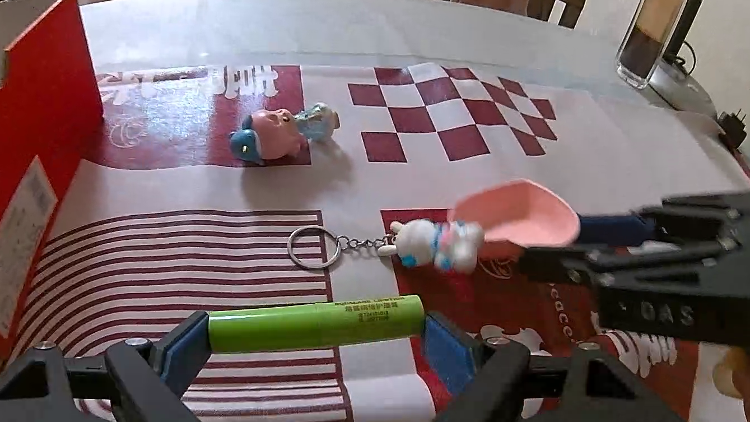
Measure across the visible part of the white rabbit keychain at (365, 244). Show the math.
Real size ≈ 10.3 cm
Edge pixels: (287, 243), (480, 246)
Size in the image = √((480 - 287)² + (246 - 243)²) = 193 px
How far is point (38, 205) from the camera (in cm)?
20.4
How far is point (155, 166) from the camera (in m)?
0.259
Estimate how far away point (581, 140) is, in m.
0.330
